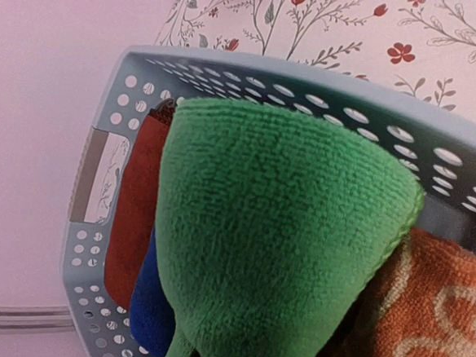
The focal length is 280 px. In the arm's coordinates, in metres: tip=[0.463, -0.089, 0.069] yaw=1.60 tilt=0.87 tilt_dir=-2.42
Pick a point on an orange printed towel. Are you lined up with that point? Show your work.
Orange printed towel: at (435, 326)
Going straight down, the gripper lands at: (319, 302)
Error right in the picture ≈ 0.062 m
Error up in the picture ≈ 0.005 m (measured in the arm's xy plane; from this camera angle, the point appears below the landing spot)
Picture right, in the arm's axes = (cos(yaw), sin(yaw)) = (cos(1.60), sin(1.60)) = (-0.029, 1.000)
Picture up, in the arm's axes = (-sin(yaw), cos(yaw)) = (-1.000, -0.029)
Move = error right × picture right + error up × picture up = 0.062 × (-0.029, 1.000) + 0.005 × (-1.000, -0.029) = (-0.007, 0.062) m
New position = tip + move = (0.463, -0.089) + (-0.007, 0.062) = (0.456, -0.027) m
Distance to move = √((-0.007)² + 0.062²) = 0.062 m
Lined up (within 0.02 m)? 0.062 ≥ 0.02, so no
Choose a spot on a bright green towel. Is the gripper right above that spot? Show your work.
Bright green towel: at (283, 208)
Going straight down, the gripper lands at: (319, 302)
Error right in the picture ≈ 0.032 m (measured in the arm's xy plane; from this camera angle, the point appears left of the landing spot)
Error up in the picture ≈ 0.041 m
Picture right, in the arm's axes = (cos(yaw), sin(yaw)) = (cos(1.60), sin(1.60)) = (-0.029, 1.000)
Picture up, in the arm's axes = (-sin(yaw), cos(yaw)) = (-1.000, -0.029)
Move = error right × picture right + error up × picture up = 0.032 × (-0.029, 1.000) + 0.041 × (-1.000, -0.029) = (-0.042, 0.031) m
New position = tip + move = (0.463, -0.089) + (-0.042, 0.031) = (0.421, -0.058) m
Distance to move = √((-0.042)² + 0.031²) = 0.052 m
Lined up (within 0.02 m)? 0.052 ≥ 0.02, so no
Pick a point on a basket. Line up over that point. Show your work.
Basket: at (464, 165)
Going straight down, the gripper lands at: (319, 302)
Error right in the picture ≈ 0.071 m
Error up in the picture ≈ 0.050 m
Picture right, in the arm's axes = (cos(yaw), sin(yaw)) = (cos(1.60), sin(1.60)) = (-0.029, 1.000)
Picture up, in the arm's axes = (-sin(yaw), cos(yaw)) = (-1.000, -0.029)
Move = error right × picture right + error up × picture up = 0.071 × (-0.029, 1.000) + 0.050 × (-1.000, -0.029) = (-0.052, 0.070) m
New position = tip + move = (0.463, -0.089) + (-0.052, 0.070) = (0.411, -0.019) m
Distance to move = √((-0.052)² + 0.070²) = 0.087 m
Lined up before moving (within 0.02 m)? 0.087 ≥ 0.02, so no
